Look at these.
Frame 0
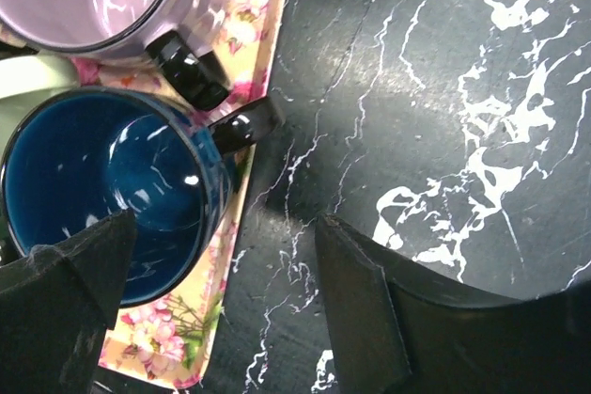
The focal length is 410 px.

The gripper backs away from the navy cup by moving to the right.
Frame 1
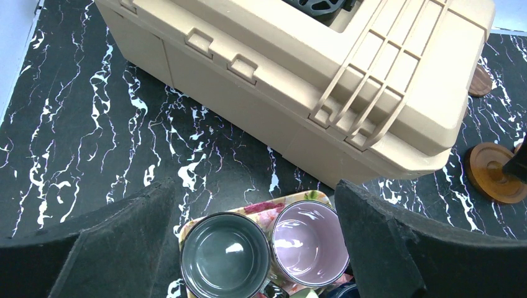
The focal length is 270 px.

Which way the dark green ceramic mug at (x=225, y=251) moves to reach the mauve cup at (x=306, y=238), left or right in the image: right.
